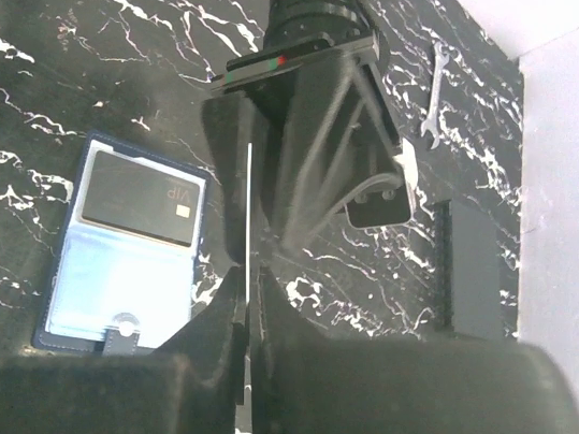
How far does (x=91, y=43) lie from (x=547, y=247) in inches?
25.38

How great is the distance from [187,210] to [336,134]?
0.195 metres

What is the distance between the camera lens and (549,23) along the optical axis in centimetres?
82.5

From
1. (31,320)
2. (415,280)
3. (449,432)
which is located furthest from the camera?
(415,280)

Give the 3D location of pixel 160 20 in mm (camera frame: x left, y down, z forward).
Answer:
(112, -170, 396)

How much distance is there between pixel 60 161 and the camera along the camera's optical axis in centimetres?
31.7

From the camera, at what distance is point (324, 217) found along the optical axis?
18.9cm

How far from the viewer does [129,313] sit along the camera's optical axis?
1.011 ft

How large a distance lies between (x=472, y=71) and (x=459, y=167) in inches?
7.31

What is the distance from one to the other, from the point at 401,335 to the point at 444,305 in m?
0.080

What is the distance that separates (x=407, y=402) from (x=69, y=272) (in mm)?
303

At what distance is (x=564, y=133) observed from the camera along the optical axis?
751mm

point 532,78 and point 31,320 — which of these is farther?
point 532,78

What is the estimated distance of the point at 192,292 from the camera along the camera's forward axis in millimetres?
359

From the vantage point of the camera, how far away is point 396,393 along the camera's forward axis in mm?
32

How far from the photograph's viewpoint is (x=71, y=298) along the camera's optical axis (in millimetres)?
288

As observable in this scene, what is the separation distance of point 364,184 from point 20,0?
289 mm

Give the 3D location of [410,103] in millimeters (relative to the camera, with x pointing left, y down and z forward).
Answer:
(-154, -146, 610)

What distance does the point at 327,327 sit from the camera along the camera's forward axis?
440 millimetres

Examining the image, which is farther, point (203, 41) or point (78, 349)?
point (203, 41)

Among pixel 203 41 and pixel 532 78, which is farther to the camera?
pixel 532 78

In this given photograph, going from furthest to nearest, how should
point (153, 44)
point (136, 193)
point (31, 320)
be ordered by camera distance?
point (153, 44), point (136, 193), point (31, 320)

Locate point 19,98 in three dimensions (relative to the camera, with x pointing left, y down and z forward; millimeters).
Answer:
(187, -82, 307)
